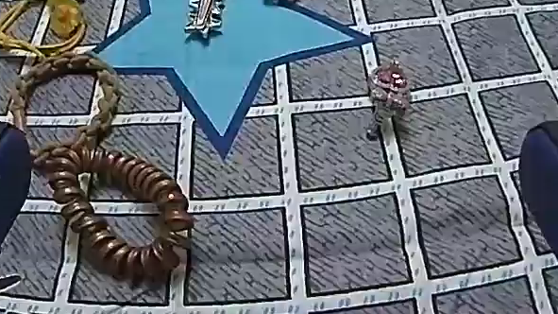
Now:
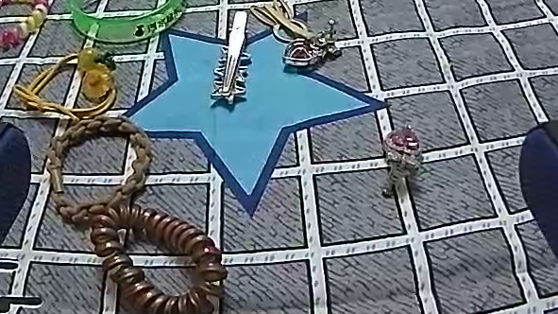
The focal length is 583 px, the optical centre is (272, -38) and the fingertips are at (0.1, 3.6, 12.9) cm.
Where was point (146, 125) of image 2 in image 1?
[116, 61]
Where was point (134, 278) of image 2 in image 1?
[95, 227]
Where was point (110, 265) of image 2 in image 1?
[70, 212]
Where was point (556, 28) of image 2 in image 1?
out of view
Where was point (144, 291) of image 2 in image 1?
[106, 242]
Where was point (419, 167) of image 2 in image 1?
[407, 107]
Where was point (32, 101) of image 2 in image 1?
out of view
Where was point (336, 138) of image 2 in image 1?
[318, 74]
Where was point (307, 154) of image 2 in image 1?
[285, 91]
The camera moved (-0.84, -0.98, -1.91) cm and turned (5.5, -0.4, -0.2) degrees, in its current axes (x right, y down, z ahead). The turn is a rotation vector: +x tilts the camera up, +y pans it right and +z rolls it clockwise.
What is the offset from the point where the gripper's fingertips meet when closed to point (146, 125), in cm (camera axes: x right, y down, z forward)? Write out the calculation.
Same point in image 1: (116, 61)
Lens distortion: small
Without the rotation = (116, 61) rotated by (-5.5, 0.4, 0.2) degrees = (117, 119)
Parallax in x = 117 - 146 = -29 px
Pixels from centre = 117 - 272 = -155 px
Depth = (focal length * move right - pixels from centre * move ahead) / parallax = (583 * (-0.84) - (-155) * (-1.91)) / (-29) = (-489.72 - 296.05) / (-29) = -785.77 / (-29) = 27.1 cm
Right of the camera: about -6.1 cm
Down from the camera: about 7.9 cm
From the fingertips = (right, down, depth) - fingertips = (-6.1, 7.9, 27.1) - (0.1, 3.6, 12.9) = (-6.2, 4.3, 14.2) cm
Would closing now pinch that exact spot? no
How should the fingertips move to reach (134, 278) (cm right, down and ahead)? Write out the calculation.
Same point in image 1: (95, 227)
Lens distortion: significant, but it mostly cancels in the depth
Without the rotation = (95, 227) rotated by (-5.5, 0.4, 0.2) degrees = (90, 296)
Parallax in x = 90 - 134 = -44 px
Pixels from centre = 90 - 272 = -182 px
Depth = (focal length * move right - pixels from centre * move ahead) / parallax = (583 * (-0.84) - (-182) * (-1.91)) / (-44) = (-489.72 - 347.62) / (-44) = -837.34 / (-44) = 19.0 cm
Right of the camera: about -5.1 cm
Down from the camera: about 11.8 cm
From the fingertips = (right, down, depth) - fingertips = (-5.1, 11.8, 19.0) - (0.1, 3.6, 12.9) = (-5.2, 8.2, 6.1) cm
Would closing now pinch that exact spot? no
